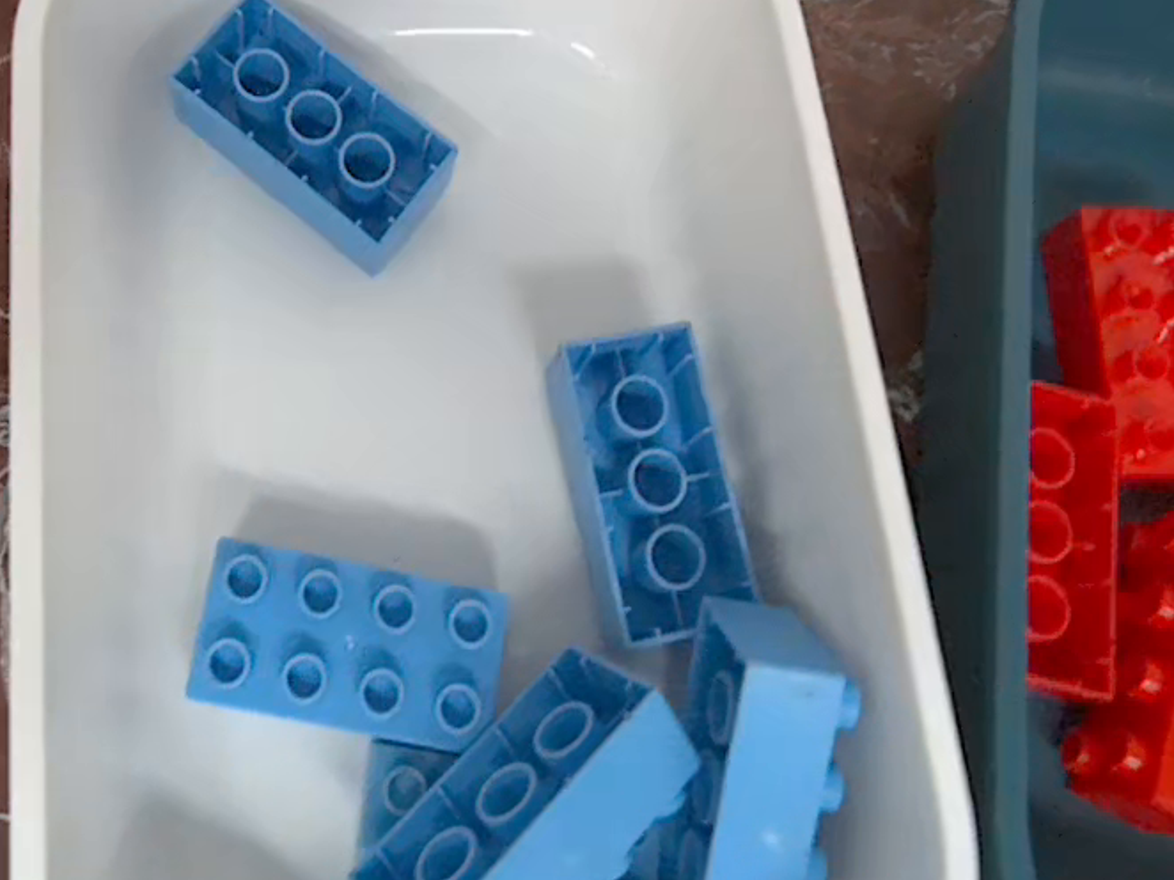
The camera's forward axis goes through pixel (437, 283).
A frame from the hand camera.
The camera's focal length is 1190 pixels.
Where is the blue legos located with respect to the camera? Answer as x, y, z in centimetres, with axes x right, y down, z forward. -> -2.0, 7.1, 25.0
